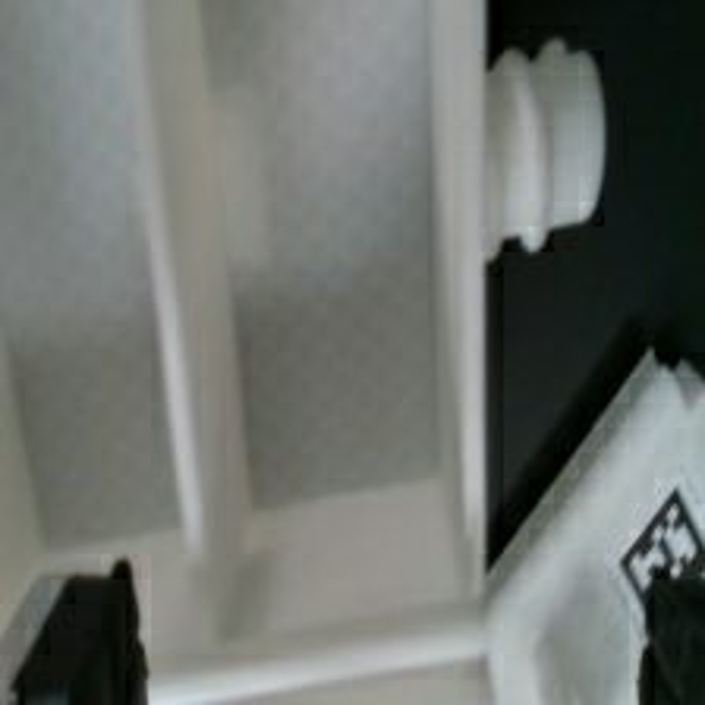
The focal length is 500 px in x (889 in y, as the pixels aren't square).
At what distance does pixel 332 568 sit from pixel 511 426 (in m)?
0.061

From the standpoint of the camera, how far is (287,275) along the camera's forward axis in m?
0.143

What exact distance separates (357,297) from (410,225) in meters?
0.019

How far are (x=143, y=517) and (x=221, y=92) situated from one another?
78 mm

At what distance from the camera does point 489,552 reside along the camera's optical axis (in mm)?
162

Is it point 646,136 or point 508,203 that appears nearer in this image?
point 508,203

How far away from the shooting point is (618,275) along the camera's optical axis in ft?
0.480

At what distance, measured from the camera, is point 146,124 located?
9.9 cm

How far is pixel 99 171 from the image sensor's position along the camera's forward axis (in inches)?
5.36

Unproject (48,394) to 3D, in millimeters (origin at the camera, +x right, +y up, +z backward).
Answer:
(-91, -8, -147)

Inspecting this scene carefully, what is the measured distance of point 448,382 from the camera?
0.431ft

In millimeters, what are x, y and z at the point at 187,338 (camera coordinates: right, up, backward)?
(-38, 1, -110)

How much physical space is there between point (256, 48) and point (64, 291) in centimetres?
6.7

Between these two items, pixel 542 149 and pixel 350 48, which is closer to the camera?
pixel 542 149

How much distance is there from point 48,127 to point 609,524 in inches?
6.66

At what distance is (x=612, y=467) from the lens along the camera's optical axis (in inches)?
5.66

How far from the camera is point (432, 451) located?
6.06 inches

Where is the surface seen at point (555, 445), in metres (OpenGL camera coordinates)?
(0.062, -0.017, -0.156)

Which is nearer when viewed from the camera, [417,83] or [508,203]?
[508,203]

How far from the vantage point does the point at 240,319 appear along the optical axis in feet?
0.477
